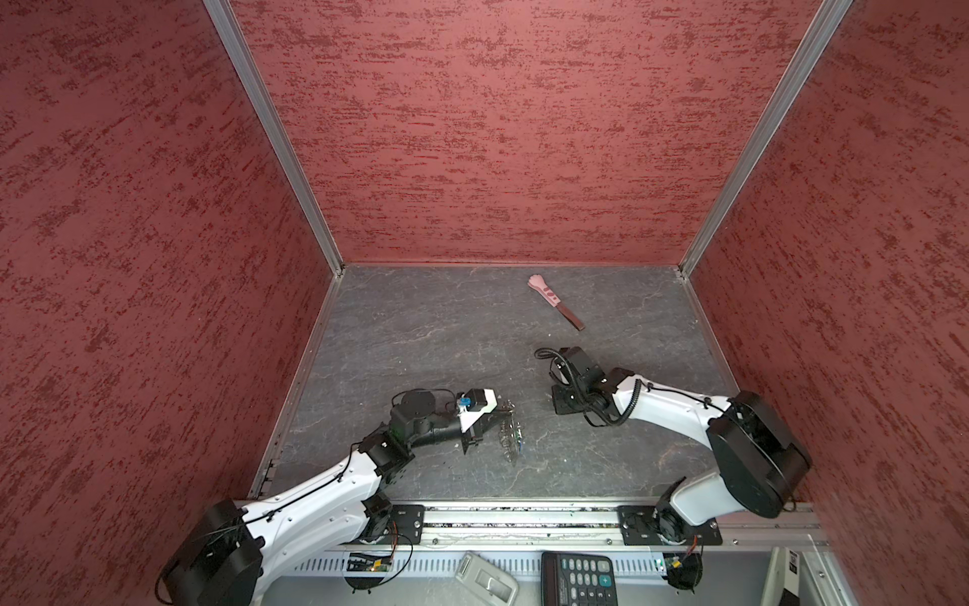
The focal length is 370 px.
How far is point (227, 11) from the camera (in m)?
0.72
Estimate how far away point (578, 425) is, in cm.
89.3
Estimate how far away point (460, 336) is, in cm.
106.0
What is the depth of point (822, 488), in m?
0.76
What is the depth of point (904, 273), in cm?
60.7
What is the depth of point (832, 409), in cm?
73.3
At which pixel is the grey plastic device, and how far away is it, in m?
(492, 584), 0.682 m
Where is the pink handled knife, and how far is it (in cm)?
(537, 282), 115.3 cm
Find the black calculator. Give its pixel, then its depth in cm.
(567, 578), 67.6 cm
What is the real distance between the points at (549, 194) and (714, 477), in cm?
78.7
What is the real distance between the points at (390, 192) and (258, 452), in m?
0.74
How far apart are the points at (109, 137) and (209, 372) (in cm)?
42.2
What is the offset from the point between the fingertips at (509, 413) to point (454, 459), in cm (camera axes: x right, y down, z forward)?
-12.2, 14.0, 11.5
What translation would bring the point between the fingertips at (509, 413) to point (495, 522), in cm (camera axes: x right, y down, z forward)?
-2.7, 24.1, 4.0
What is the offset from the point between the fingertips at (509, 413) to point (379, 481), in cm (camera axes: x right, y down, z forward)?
-21.1, 6.2, -14.5
